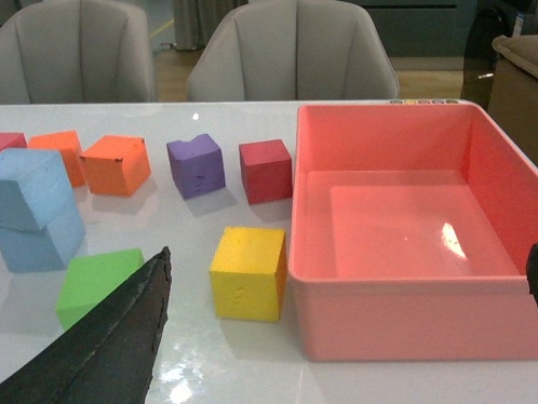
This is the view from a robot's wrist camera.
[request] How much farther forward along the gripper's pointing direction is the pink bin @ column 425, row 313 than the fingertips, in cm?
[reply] roughly 14.8 centimetres
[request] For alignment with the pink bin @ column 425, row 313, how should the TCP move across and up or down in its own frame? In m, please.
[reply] right: 0.089 metres and down: 0.193 metres
